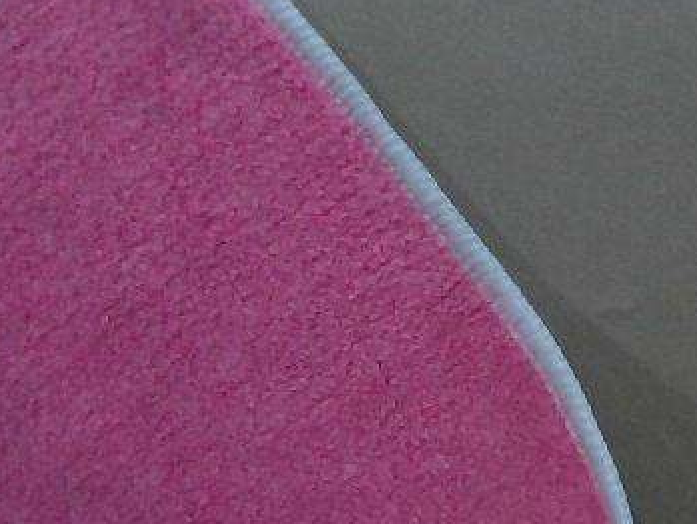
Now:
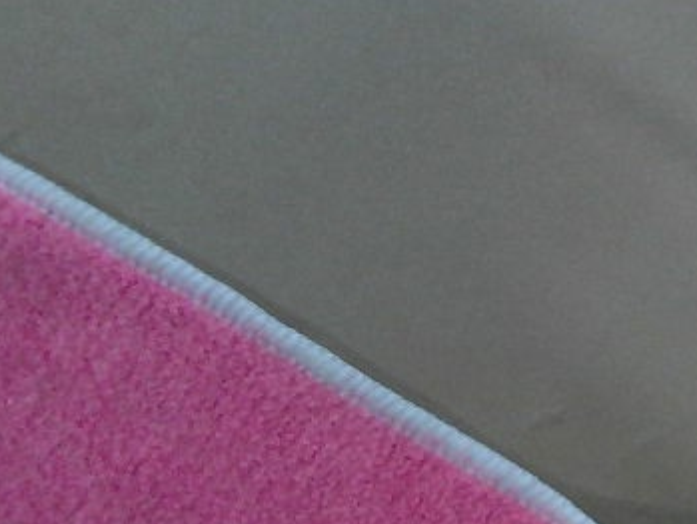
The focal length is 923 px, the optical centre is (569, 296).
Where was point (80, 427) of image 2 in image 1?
[170, 165]
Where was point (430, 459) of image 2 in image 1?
[485, 309]
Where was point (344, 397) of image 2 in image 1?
[427, 219]
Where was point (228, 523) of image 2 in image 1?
[275, 304]
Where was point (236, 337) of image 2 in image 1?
[347, 127]
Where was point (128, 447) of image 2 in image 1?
[208, 199]
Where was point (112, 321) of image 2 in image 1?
[237, 73]
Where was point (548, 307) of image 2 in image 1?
[653, 199]
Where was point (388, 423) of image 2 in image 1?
[459, 259]
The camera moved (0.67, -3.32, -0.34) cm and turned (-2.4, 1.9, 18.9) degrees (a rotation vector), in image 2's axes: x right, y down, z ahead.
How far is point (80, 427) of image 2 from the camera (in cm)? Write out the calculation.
In image 1: (170, 165)
Lens distortion: small
Without the rotation = (170, 165) rotated by (2.4, -1.9, -18.9) degrees = (104, 268)
Disparity in y = 268 − 427 = -159 px
Pixels from centre = 268 − 296 = -28 px
Depth = (focal length × move down − pixels from centre × move ahead) ÷ disparity = (923 × (-3.32) − (-28) × (-0.34)) ÷ (-159) = (-3064.36 − 9.52) ÷ (-159) = -3073.88 ÷ (-159) = 19.3 cm
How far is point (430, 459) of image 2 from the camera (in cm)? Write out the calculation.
In image 1: (485, 309)
Lens distortion: small
Without the rotation = (485, 309) rotated by (2.4, -1.9, -18.9) degrees = (457, 303)
Disparity in y = 303 − 459 = -156 px
Pixels from centre = 303 − 296 = 7 px
Depth = (focal length × move down − pixels from centre × move ahead) ÷ disparity = (923 × (-3.32) − 7 × (-0.34)) ÷ (-156) = (-3064.36 − (-2.38)) ÷ (-156) = -3061.98 ÷ (-156) = 19.6 cm
